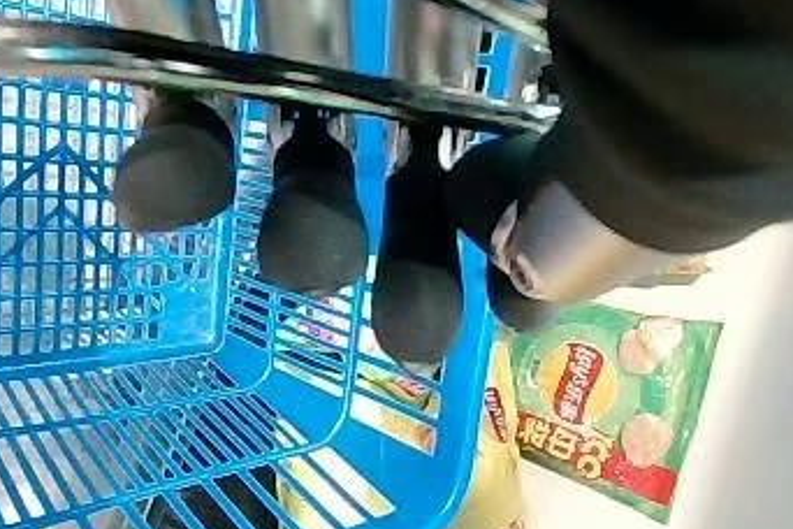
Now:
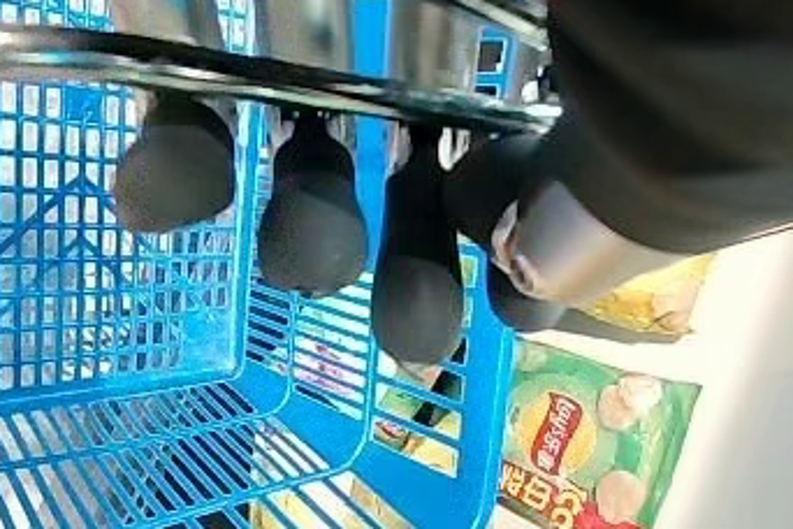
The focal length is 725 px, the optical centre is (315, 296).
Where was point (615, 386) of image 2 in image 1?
[635, 330]
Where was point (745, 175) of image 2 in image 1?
on the gripper
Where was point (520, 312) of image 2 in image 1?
on the gripper
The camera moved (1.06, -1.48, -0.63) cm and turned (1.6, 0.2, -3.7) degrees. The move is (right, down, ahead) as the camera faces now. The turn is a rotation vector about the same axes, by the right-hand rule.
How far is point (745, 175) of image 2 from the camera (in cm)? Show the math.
Same point in image 1: it moves with the camera, so can't triangulate
Estimated depth ≈ 7.2 cm
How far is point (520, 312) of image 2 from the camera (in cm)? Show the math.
Same point in image 1: it moves with the camera, so can't triangulate
Estimated depth ≈ 12.2 cm
